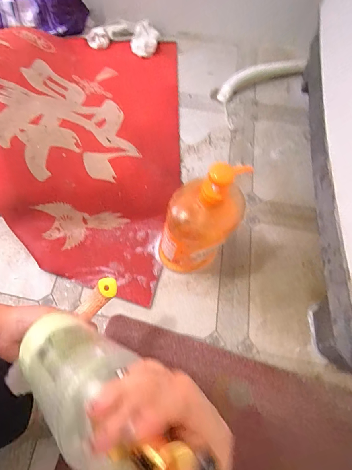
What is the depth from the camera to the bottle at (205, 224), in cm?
47.8
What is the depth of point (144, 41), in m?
0.872
